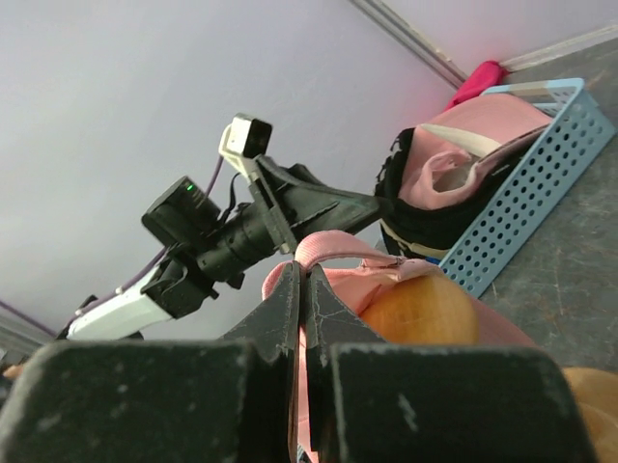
[request] If you stretched a string from the spot at pixel (x=507, y=245) straight to the spot at pixel (x=577, y=54), how long would it be, in m? Roughly is fine.
[reply] 0.36 m
[request] 0.26 m: is the spot at pixel (x=378, y=290) farther than that from the camera? Return a boolean.
[reply] false
[request] What is the direct line distance between the spot at pixel (x=240, y=149) and the spot at pixel (x=378, y=290), in m? Roughly is fine.
[reply] 0.25 m
[request] Is the spot at pixel (x=153, y=87) nearer to the point the photo was taken from than the spot at pixel (x=595, y=146)? Return a boolean.
[reply] false
[request] I'm trying to tell which is farther from the camera, the spot at pixel (x=240, y=149) or the spot at pixel (x=507, y=245).
[reply] the spot at pixel (x=507, y=245)
[request] What's the distance to the spot at pixel (x=577, y=54) from the camera position, in m? Roughly is fine.
[reply] 0.58 m
